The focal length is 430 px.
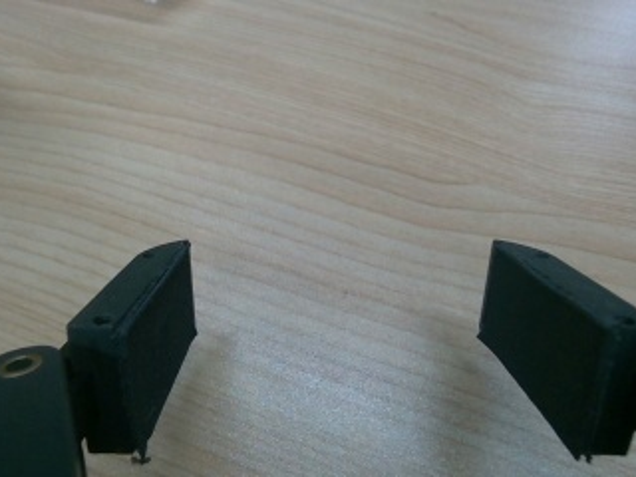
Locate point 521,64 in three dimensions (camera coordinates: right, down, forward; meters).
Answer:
(0.084, -0.072, 0.180)

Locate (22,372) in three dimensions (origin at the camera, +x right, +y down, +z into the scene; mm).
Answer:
(-41, 19, 58)

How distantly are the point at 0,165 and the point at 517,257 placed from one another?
16.6 centimetres

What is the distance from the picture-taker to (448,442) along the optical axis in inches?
4.15

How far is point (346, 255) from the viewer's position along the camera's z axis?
0.13 m

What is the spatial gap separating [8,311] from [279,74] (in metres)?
0.13

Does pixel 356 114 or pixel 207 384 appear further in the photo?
pixel 356 114

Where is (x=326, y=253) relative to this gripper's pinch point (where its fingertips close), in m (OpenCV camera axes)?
(-0.002, -0.002, 0.019)

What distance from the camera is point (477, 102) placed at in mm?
168

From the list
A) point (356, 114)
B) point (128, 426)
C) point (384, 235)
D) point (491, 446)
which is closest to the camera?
point (128, 426)

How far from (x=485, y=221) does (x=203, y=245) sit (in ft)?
0.29

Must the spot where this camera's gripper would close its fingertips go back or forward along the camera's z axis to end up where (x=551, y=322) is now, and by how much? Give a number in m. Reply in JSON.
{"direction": "back", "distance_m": 0.037}

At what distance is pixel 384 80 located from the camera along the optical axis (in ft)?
0.57

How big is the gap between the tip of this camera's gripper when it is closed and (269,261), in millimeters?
26

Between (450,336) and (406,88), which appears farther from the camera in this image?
(406,88)

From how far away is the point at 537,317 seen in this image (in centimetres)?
7.9

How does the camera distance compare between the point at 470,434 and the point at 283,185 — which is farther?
the point at 283,185

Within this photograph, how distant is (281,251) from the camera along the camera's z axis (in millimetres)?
132

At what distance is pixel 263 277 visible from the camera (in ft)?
0.42

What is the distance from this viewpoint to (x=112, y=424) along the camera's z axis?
0.07 m

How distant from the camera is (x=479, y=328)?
4.65 inches

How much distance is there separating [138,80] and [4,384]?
0.15 m

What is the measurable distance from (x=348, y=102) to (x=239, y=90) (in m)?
0.04

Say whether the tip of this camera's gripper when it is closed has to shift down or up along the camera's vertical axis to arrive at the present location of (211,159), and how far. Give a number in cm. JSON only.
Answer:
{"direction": "up", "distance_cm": 3.4}

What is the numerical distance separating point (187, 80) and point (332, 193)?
8.1 centimetres

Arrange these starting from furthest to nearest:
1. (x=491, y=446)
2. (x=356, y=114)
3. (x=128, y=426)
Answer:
(x=356, y=114)
(x=491, y=446)
(x=128, y=426)

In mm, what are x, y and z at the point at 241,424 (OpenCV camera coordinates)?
(-19, 46, 106)
